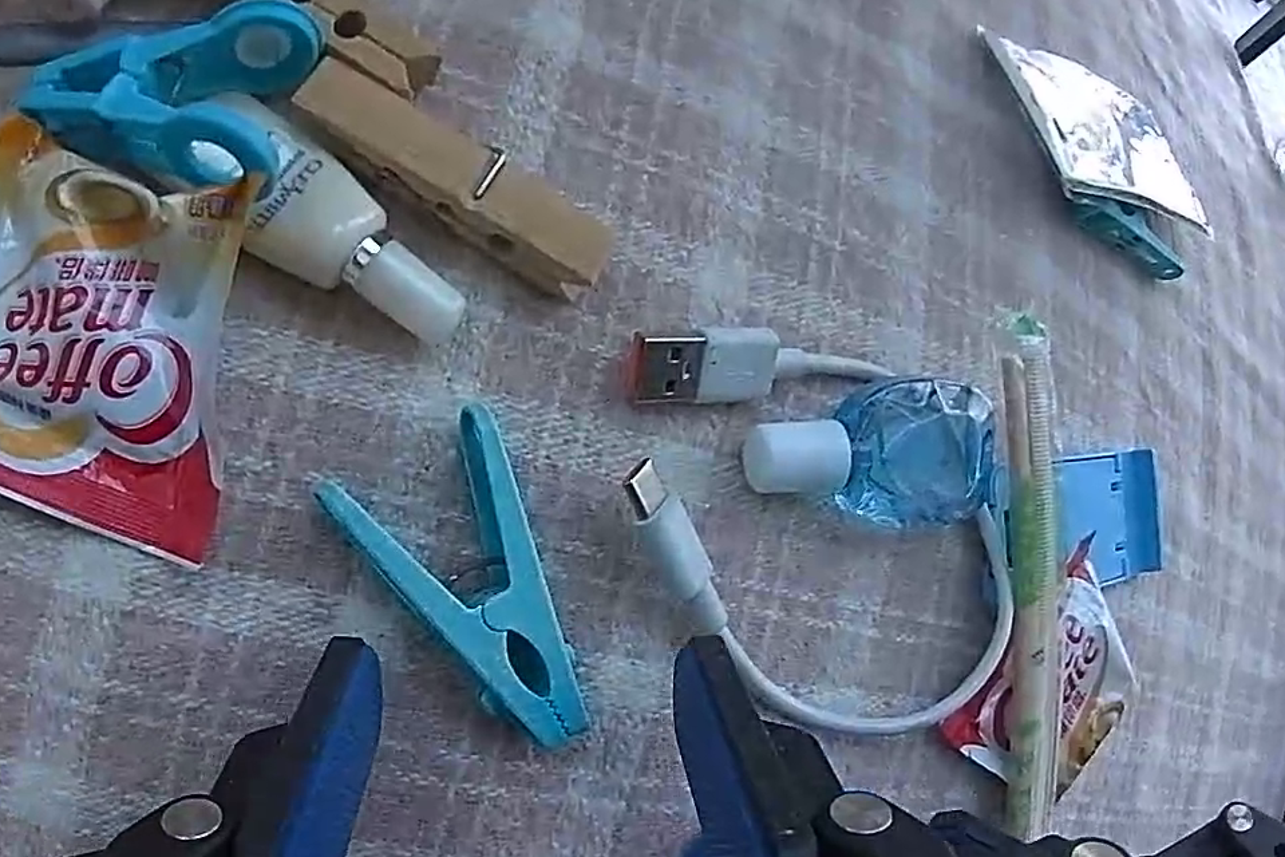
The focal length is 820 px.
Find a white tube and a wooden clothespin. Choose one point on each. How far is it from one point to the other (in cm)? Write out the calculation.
White tube: at (332, 225), depth ≈ 12.2 cm
Wooden clothespin: at (412, 151), depth ≈ 12.6 cm
Difference across the image ≈ 1.8 cm
Depth difference = 12.6 - 12.2 = 0.4 cm
Distance = sqrt(difference across the image^2 + depth difference^2) = sqrt(1.8^2 + 0.4^2) = 1.8 cm
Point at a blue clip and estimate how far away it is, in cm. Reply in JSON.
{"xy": [185, 71], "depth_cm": 11.7}
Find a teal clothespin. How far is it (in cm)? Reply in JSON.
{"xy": [518, 615], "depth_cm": 12.3}
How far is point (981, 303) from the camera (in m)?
0.18
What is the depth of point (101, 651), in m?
0.11
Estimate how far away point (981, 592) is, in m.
0.17
